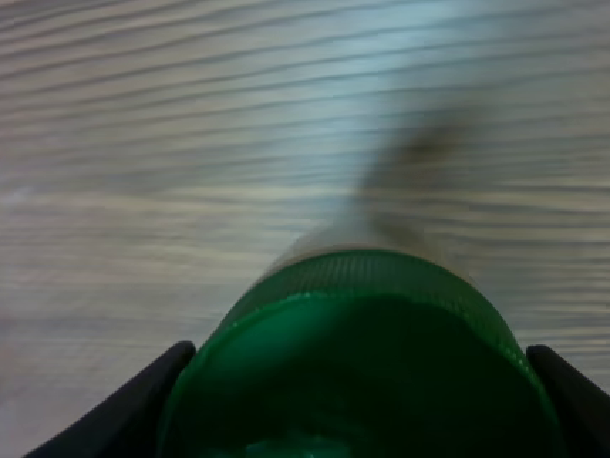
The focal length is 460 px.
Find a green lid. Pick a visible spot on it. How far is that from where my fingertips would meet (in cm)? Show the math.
Where the fingertips would meet: pixel (373, 369), depth ≈ 9.5 cm
Green lid: pixel (360, 360), depth ≈ 6.8 cm
Forward = object depth − fingertip depth = 6.8 − 9.5 = -2.7 cm
Right of the fingertips ≈ -0.2 cm
Down from the fingertips ≈ -1.1 cm
Straight-line distance = √(forward² + right² + down²) = √((-2.7)² + (-0.2)² + (-1.1)²) = 2.9 cm
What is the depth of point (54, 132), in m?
0.234
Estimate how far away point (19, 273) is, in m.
0.257
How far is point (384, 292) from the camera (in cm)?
6.9
